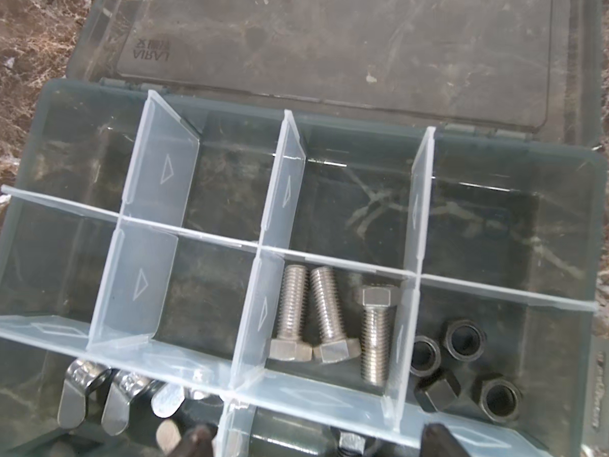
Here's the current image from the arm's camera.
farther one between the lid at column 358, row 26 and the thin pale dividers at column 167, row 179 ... the lid
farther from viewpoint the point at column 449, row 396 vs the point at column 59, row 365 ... the point at column 59, row 365
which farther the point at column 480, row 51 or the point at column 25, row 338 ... the point at column 480, row 51
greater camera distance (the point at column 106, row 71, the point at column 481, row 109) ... the point at column 106, row 71
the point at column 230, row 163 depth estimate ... 23.1 cm
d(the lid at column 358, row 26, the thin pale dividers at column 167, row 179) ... 15.6 cm
